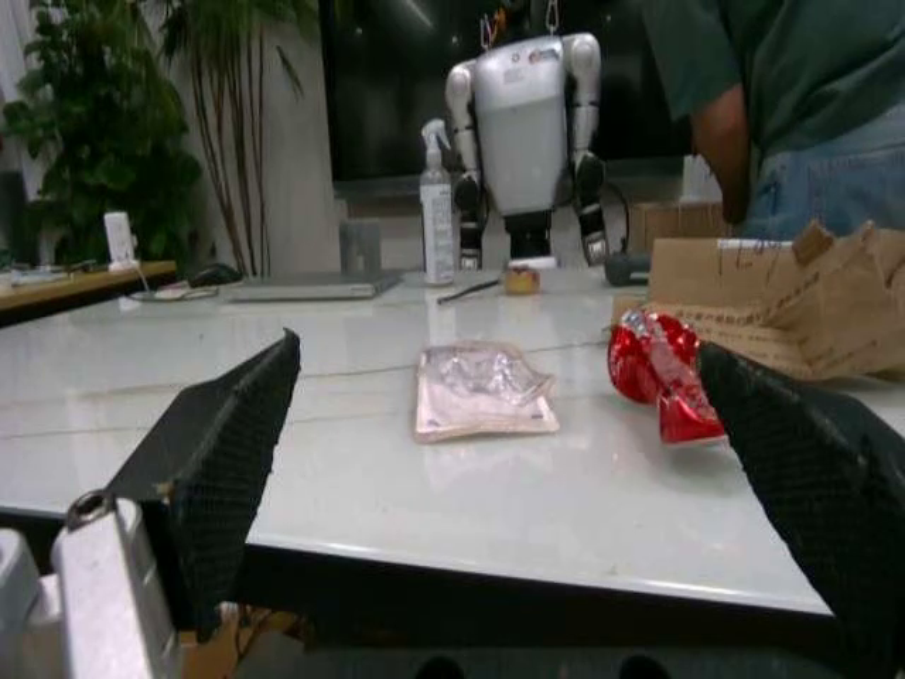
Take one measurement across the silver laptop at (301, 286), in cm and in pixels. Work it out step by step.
Real size ≈ 31.2 cm
Edges: (224, 288), (393, 285)
Size in pixels = √((393 − 224)² + (288 − 285)²) = 169 px
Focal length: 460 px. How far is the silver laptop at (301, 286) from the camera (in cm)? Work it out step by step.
Distance = focal length × real size ÷ size in pixels = 460 × 31.2 ÷ 169 = 84.9 cm
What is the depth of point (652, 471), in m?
0.287
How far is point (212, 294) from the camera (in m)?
0.921
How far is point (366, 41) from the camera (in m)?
2.414
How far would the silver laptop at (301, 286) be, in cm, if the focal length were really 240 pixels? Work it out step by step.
Distance = focal length × real size ÷ size in pixels = 240 × 31.2 ÷ 169 = 44.3 cm
